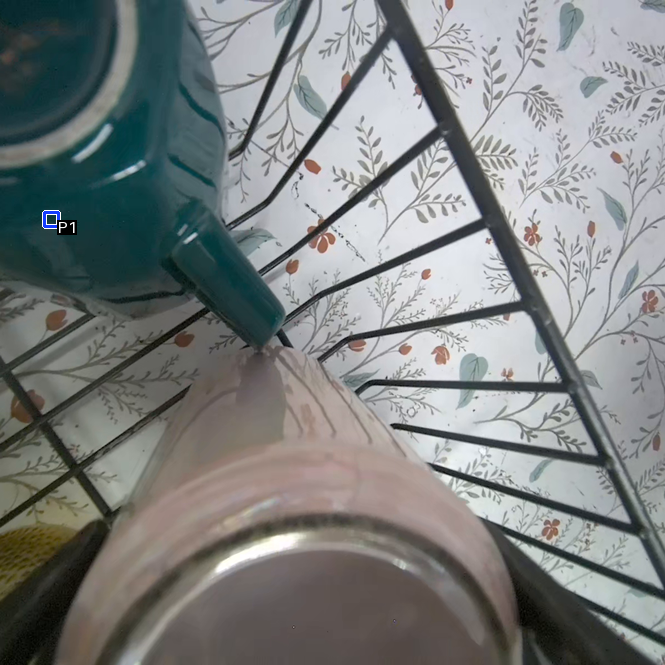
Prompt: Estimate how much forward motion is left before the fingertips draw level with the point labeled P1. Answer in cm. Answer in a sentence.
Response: For the fingertips to be even with the point labeled P1, the arm must advance 0.5 centimeters.

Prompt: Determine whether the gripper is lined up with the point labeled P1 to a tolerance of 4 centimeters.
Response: No.

